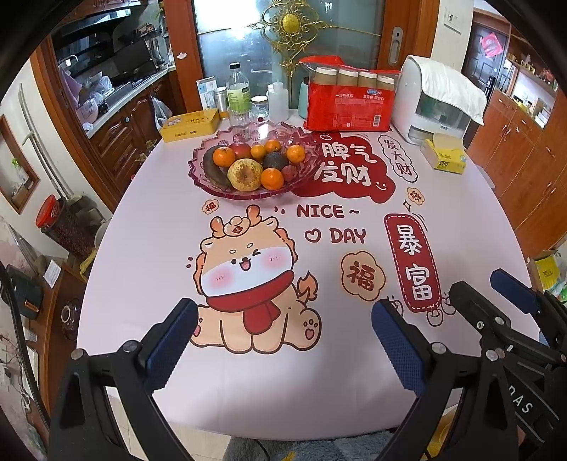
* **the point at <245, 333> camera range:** 11.8 inches
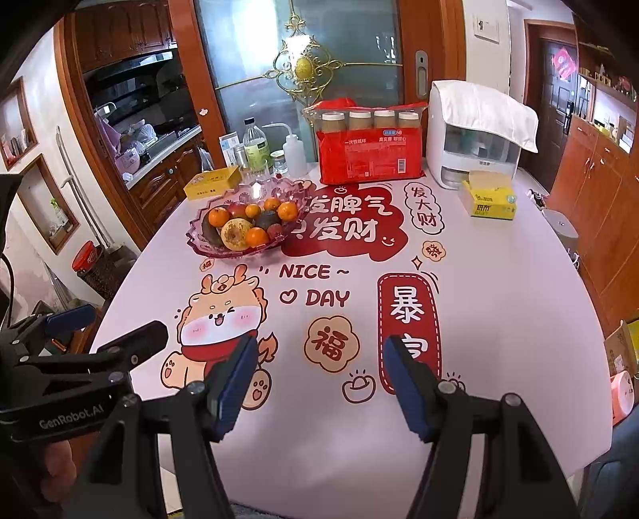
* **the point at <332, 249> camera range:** 18.4 inches
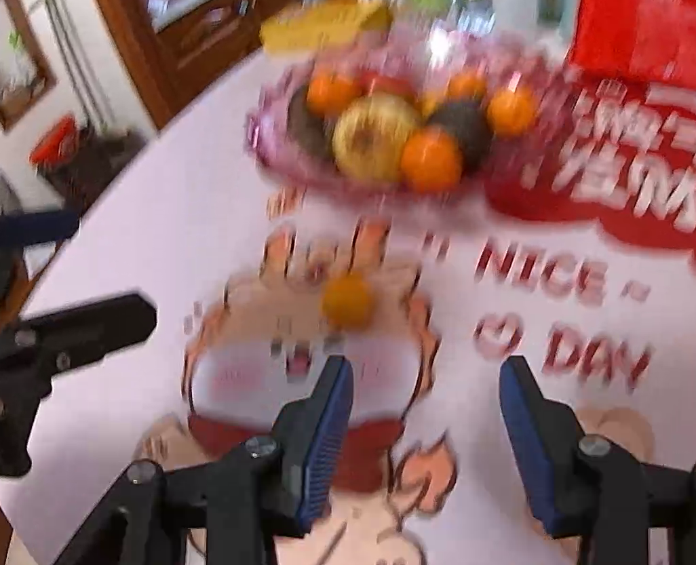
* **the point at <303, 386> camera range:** 10.1 inches
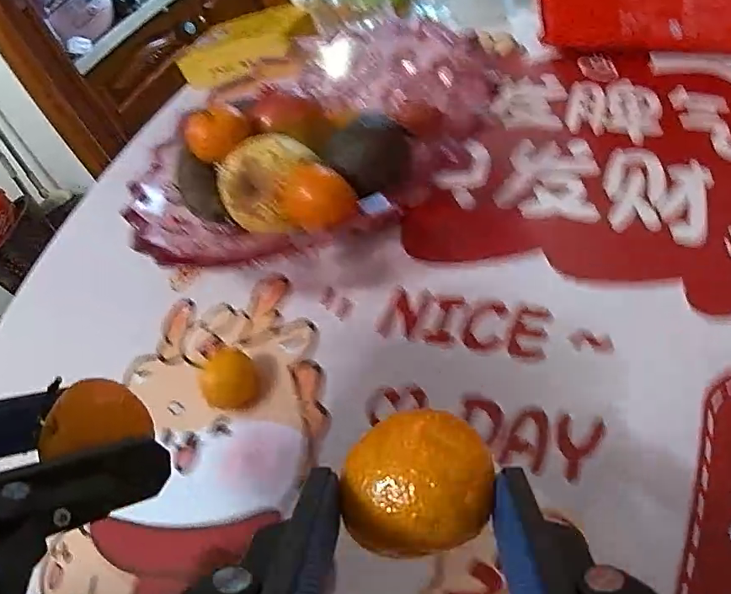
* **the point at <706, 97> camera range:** 12.7 inches
